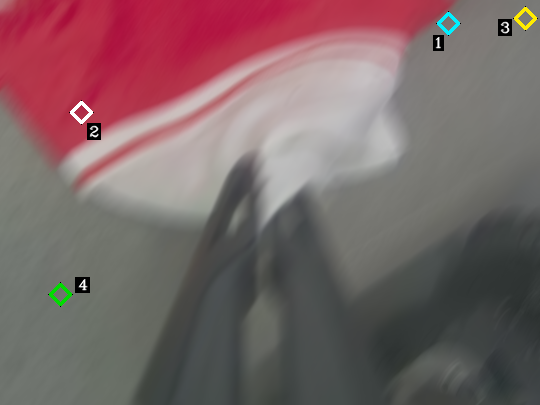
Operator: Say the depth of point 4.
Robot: Close to 182 millimetres.
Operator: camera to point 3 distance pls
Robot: About 279 millimetres from the camera.
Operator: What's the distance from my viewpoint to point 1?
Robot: Its depth is about 255 millimetres.
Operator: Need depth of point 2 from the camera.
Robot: Somewhere near 183 millimetres.
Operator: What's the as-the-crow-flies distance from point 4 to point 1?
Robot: approx 244 millimetres
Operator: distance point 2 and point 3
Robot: Around 275 millimetres.
